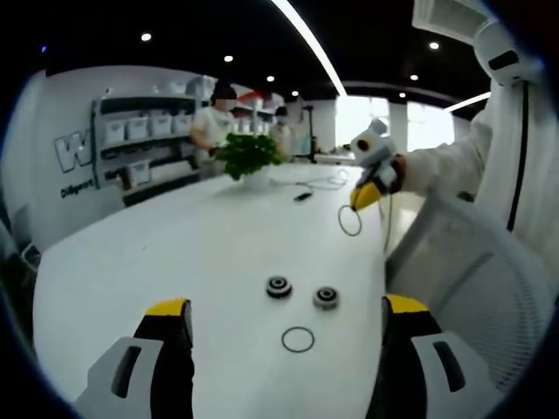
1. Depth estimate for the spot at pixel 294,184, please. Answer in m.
1.051 meters
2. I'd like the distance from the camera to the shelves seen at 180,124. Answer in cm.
192.5 centimeters
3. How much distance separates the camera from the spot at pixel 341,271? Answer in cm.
34.4 centimeters
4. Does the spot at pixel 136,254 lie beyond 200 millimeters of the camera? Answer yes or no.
yes
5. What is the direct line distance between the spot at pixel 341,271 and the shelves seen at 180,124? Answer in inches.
97.8 inches
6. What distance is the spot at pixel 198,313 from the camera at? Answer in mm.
245 millimeters
